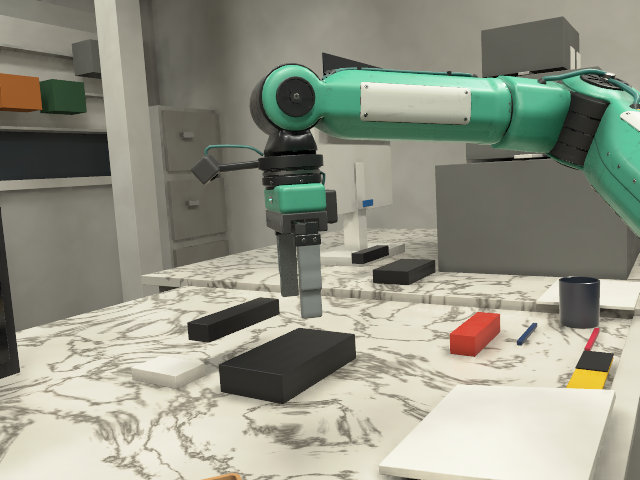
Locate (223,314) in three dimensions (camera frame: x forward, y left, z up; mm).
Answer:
(1328, 218, -168)

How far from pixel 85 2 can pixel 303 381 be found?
4.897m

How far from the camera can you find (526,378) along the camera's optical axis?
1.202 meters

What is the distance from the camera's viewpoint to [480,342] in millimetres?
1384

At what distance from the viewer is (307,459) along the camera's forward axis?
91.6 centimetres

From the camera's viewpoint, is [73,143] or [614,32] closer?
[614,32]

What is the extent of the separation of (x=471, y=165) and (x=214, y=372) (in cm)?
127.6

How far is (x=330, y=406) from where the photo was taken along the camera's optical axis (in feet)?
3.661

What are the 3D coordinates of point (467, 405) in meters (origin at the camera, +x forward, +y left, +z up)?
(1.033, -0.259, -0.291)

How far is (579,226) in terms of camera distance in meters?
1.992

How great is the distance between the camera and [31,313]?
4.474 metres

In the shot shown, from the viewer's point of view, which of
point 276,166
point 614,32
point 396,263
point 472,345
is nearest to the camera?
point 276,166

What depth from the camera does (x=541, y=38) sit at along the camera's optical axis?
217.7cm

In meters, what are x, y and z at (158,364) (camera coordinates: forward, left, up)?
(1.332, 0.366, -0.282)

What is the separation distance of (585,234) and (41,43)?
407.2 cm

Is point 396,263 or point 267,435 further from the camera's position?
point 396,263

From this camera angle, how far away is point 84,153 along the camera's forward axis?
15.755 ft

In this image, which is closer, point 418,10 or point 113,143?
point 113,143

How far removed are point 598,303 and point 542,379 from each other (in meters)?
0.442

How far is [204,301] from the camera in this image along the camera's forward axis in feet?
6.961

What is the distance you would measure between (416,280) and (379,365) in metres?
0.817

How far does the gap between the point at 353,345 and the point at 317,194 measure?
84.8 centimetres

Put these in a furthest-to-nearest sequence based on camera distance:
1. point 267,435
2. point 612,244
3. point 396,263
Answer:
point 396,263
point 612,244
point 267,435
